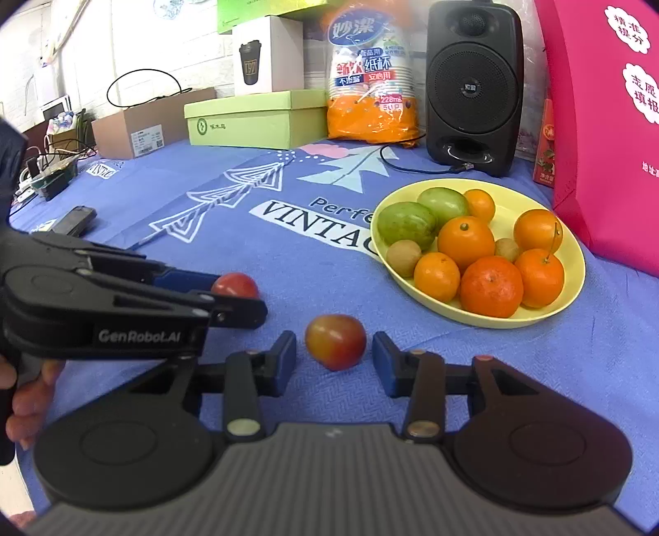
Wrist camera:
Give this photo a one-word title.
Fruit
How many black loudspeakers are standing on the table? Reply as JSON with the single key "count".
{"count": 1}
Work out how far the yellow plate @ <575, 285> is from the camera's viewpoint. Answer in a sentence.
Relative to the camera, the yellow plate @ <575, 285> sits at a depth of 6.7 inches.
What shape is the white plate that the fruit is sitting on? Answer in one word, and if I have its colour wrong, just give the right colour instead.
Yellow
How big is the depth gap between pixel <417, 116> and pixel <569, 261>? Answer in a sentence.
The front-to-back separation from pixel <569, 261> back to pixel <417, 116> is 8.9 inches.
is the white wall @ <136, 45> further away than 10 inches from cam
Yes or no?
Yes.
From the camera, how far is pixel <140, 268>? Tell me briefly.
The image puts pixel <140, 268> at a depth of 6.4 inches.
